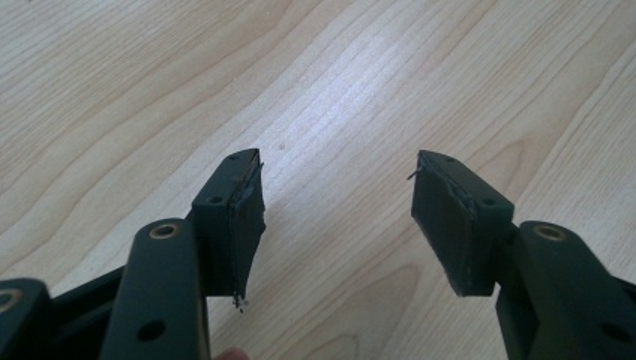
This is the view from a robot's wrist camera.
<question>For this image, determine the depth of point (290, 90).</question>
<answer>0.151 metres</answer>
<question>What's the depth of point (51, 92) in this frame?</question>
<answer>0.142 metres</answer>
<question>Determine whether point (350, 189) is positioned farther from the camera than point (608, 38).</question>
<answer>no</answer>
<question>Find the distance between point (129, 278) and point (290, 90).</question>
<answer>0.110 metres</answer>
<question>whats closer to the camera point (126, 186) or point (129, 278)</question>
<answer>point (129, 278)</answer>
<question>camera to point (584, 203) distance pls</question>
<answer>0.148 metres</answer>
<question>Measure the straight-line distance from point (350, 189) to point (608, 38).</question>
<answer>0.163 metres</answer>
